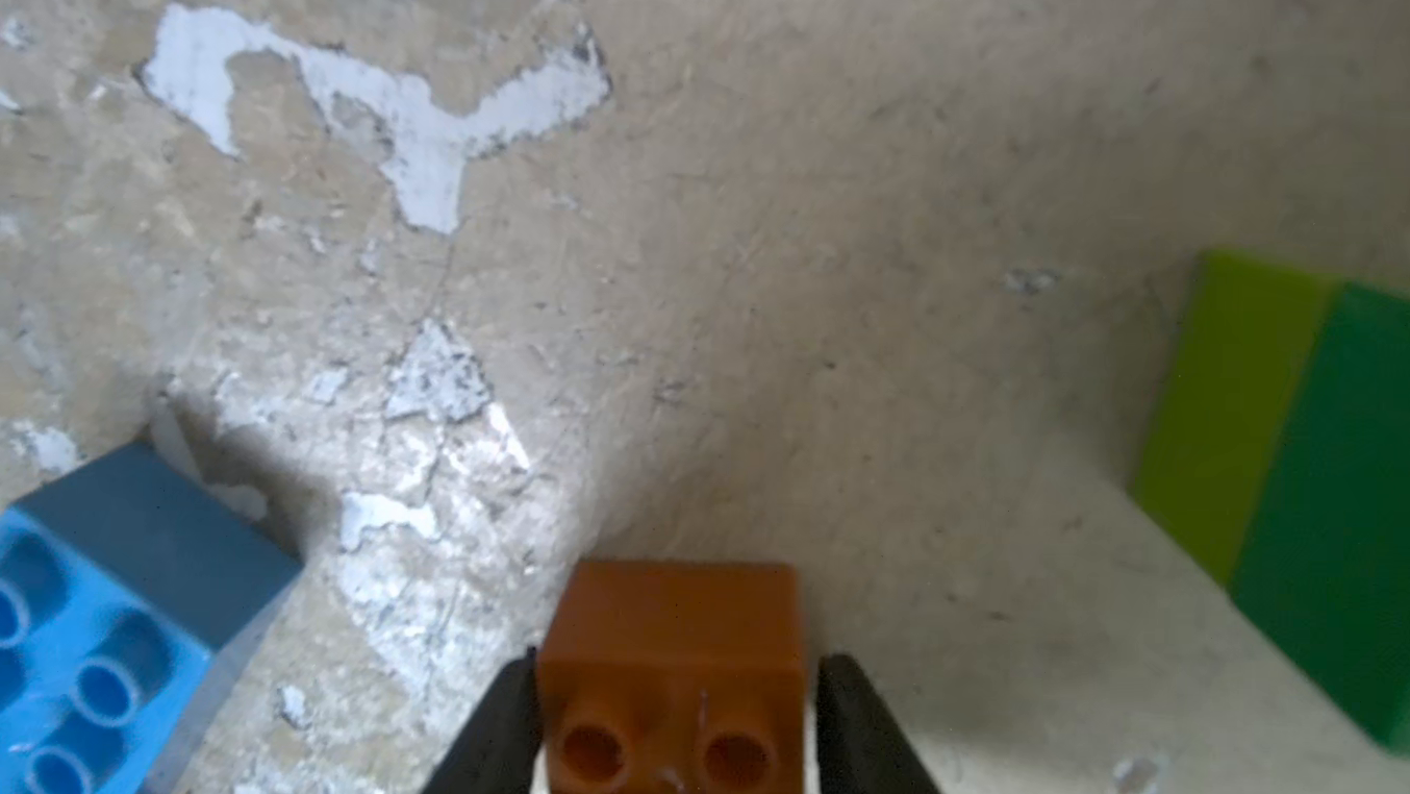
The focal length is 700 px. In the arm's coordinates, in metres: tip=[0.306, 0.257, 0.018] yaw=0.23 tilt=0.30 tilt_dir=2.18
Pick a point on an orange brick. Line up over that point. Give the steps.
Orange brick: pixel (673, 738)
Going straight down, the gripper lands at: (677, 701)
Gap right in the picture: about 0.001 m
Gap up in the picture: about 0.004 m
Picture right, in the arm's axes = (cos(yaw), sin(yaw)) = (cos(0.23), sin(0.23)) = (0.974, 0.228)
Picture up, in the arm's axes = (-sin(yaw), cos(yaw)) = (-0.228, 0.974)
Move = gap right * picture right + gap up * picture up = 0.001 * (0.974, 0.228) + 0.004 * (-0.228, 0.974) = (0.000, 0.004) m
New position = tip + move = (0.306, 0.257) + (0.000, 0.004) = (0.306, 0.261) m
Length of the move = sqrt(0.000^2 + 0.004^2) = 0.004 m
Lined up before moving (within 0.02 m)? 0.004 < 0.02, so yes
